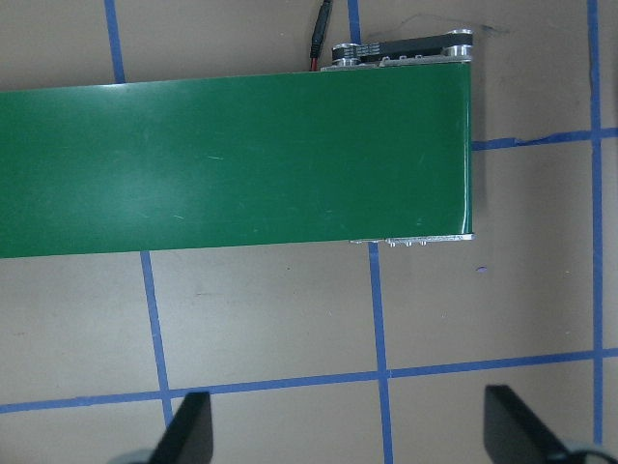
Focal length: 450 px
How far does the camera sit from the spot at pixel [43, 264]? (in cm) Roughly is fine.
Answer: 48 centimeters.
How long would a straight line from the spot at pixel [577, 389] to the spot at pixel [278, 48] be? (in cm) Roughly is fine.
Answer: 50 centimeters.
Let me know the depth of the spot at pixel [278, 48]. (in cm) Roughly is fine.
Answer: 45 centimeters.
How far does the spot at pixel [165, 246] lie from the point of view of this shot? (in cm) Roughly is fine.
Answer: 41 centimeters.
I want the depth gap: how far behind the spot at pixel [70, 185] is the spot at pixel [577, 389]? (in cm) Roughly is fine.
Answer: 10 centimeters.
